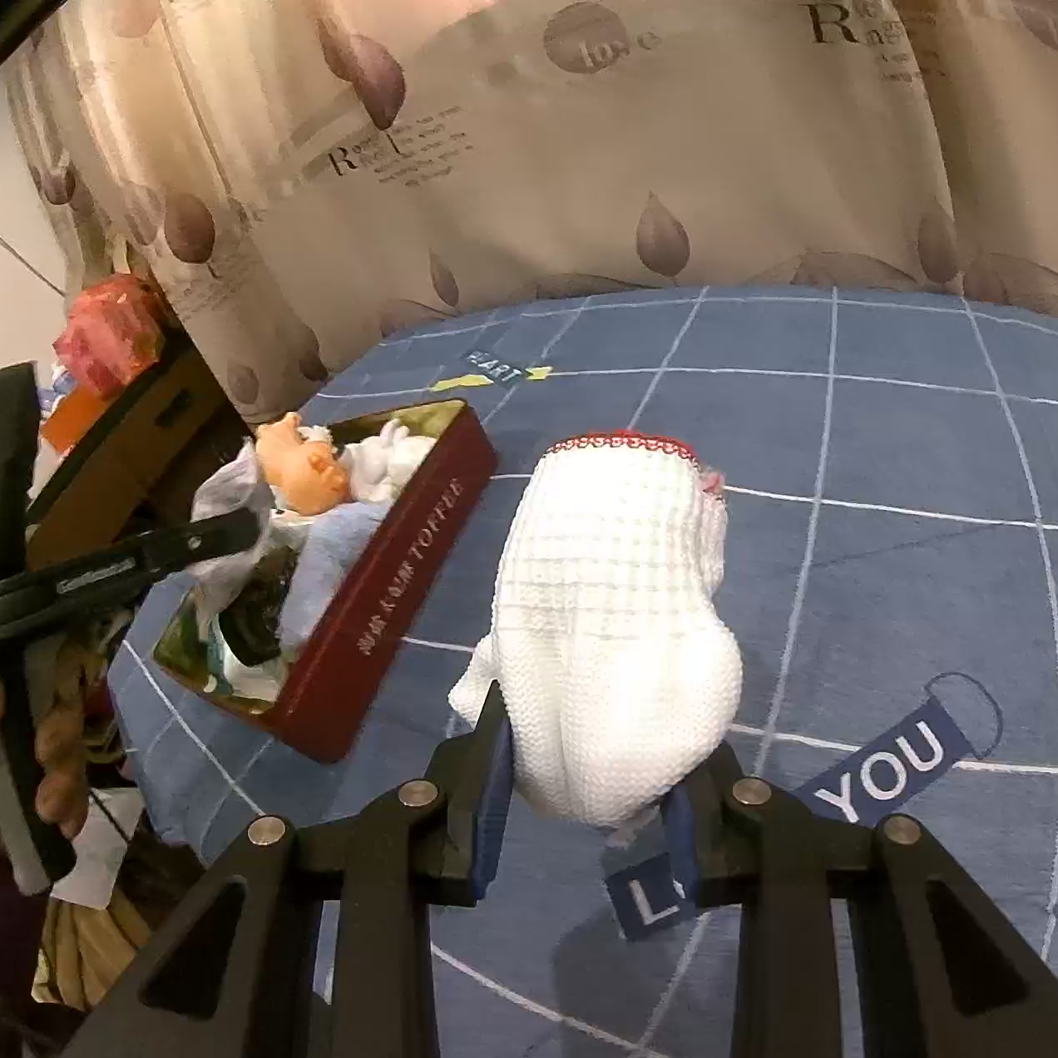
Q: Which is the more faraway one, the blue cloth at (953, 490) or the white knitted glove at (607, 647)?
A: The blue cloth
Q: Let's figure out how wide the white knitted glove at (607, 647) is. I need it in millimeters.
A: 51 millimetres
